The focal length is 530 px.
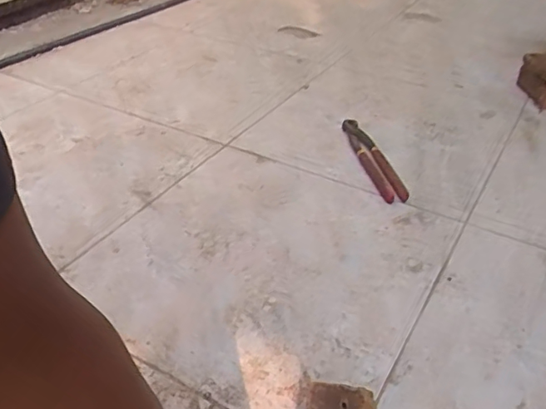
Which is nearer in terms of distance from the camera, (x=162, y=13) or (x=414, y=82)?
(x=414, y=82)

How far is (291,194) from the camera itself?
0.796 metres

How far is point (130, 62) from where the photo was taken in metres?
1.260

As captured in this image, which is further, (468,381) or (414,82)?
(414,82)

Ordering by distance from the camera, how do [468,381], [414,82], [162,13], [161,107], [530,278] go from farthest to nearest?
[162,13] > [414,82] > [161,107] > [530,278] > [468,381]

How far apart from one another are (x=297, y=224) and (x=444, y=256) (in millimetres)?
196

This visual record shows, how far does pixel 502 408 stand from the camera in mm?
507

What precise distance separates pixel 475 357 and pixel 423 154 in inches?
16.91

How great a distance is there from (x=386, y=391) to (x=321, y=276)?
0.540 feet

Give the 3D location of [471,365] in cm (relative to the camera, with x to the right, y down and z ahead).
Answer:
(20.3, 16.4, 54.5)

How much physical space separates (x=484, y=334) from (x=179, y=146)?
0.562m

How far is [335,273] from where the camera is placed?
654 millimetres

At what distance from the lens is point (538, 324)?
58.9 cm

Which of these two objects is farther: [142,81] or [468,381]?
[142,81]

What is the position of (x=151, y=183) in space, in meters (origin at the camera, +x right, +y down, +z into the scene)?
(-0.185, -0.032, 0.809)

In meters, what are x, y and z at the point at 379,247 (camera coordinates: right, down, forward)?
(0.138, 0.056, 0.694)

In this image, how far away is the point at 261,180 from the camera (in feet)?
2.705

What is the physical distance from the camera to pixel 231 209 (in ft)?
2.505

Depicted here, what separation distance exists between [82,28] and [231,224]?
997 mm

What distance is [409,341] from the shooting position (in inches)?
22.46

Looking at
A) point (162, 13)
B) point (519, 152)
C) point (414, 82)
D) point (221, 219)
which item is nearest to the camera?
point (221, 219)

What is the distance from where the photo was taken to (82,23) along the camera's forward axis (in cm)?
147.6

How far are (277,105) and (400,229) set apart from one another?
42.5 centimetres
